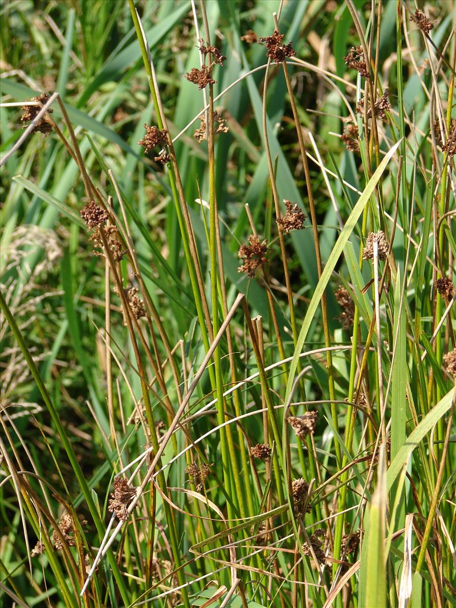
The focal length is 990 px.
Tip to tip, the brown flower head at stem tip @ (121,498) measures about 29 millimetres.
